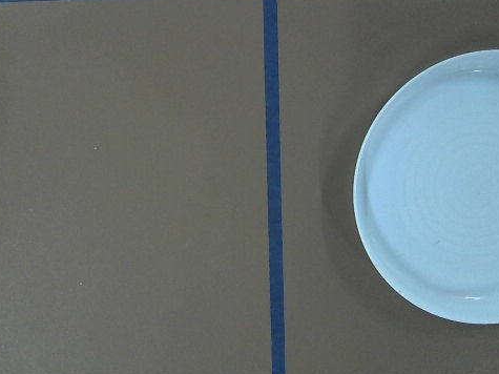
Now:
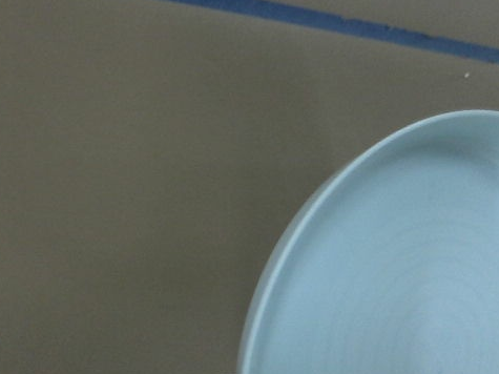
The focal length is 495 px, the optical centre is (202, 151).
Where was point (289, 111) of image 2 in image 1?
out of view
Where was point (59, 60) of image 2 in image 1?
[391, 42]
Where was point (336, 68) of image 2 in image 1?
out of view
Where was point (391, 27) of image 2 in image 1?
out of view
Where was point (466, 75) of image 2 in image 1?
out of view
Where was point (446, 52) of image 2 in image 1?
out of view
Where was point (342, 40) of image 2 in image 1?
out of view
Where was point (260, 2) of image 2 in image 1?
out of view
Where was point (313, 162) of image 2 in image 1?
out of view
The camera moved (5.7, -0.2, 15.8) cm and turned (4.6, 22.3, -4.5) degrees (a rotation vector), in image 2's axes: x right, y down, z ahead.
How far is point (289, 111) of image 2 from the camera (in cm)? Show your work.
Same point in image 1: out of view, so can't triangulate
Estimated depth: about 26.0 cm
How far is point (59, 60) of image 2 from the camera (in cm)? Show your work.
Same point in image 1: (391, 42)
Lens distortion: small
Without the rotation = (391, 42) rotated by (-4.6, -22.3, 4.5) degrees = (195, 96)
Disparity in x = 195 - 59 = 136 px
Pixels from centre = 195 - 202 = -7 px
Depth = (focal length * move right - pixels from centre * move ahead) / disparity = (495 * 5.7 - (-7) * 15.8) / 136 = (2821.5 - (-110.6)) / 136 = 2932.1 / 136 = 21.6 cm
